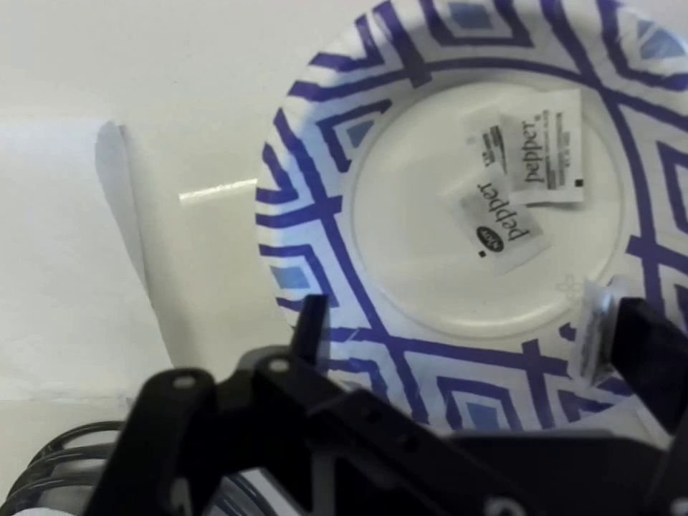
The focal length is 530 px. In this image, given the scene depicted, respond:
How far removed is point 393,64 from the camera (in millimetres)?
163

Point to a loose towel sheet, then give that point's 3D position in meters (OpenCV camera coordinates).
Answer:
(23, 265), at (-0.143, 0.003, 0.244)

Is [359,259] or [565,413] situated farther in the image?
[359,259]

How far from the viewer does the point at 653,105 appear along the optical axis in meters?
0.146

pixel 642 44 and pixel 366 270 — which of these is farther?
pixel 366 270

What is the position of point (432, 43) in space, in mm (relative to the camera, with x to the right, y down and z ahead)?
(26, -64, 155)

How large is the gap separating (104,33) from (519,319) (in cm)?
19.5

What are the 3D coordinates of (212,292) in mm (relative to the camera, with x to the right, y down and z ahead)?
(-58, 16, 237)

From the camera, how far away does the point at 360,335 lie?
0.649 feet

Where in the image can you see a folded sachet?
(597, 333)

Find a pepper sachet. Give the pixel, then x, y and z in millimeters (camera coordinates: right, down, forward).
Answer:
(549, 147), at (69, -37, 173)

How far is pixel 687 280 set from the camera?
0.508ft

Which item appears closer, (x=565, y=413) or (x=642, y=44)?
(x=642, y=44)

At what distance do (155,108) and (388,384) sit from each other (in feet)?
0.463

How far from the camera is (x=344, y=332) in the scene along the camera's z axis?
19.5cm

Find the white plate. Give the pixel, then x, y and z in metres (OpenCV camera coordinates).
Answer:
(410, 237), at (0.026, -0.008, 0.203)

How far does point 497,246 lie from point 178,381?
0.130 meters

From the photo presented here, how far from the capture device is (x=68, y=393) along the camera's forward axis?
275mm

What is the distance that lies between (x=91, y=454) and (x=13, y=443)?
6.7 centimetres

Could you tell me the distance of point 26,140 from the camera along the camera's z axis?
0.213 meters

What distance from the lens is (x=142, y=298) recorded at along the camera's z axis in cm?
22.5
